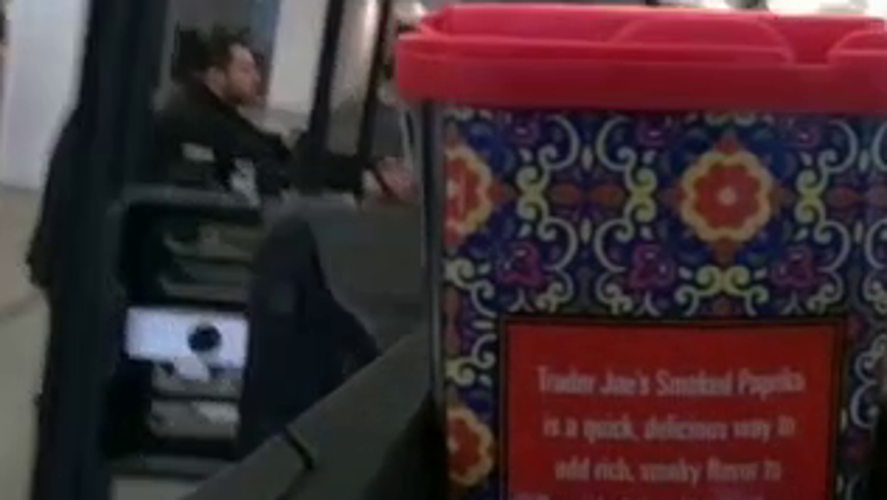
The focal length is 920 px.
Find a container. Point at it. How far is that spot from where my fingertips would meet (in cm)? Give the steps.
Where the fingertips would meet: pixel (639, 360), depth ≈ 10.9 cm
Container: pixel (672, 153), depth ≈ 7.1 cm
Forward = object depth - fingertip depth = 7.1 - 10.9 = -3.8 cm
Right of the fingertips ≈ -0.1 cm
Down from the fingertips ≈ -2.2 cm
Straight-line distance = sqrt(forward^2 + right^2 + down^2) = sqrt((-3.8)^2 + (-0.1)^2 + (-2.2)^2) = 4.4 cm
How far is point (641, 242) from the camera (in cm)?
7.2
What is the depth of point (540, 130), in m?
0.071
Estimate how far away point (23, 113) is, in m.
4.921
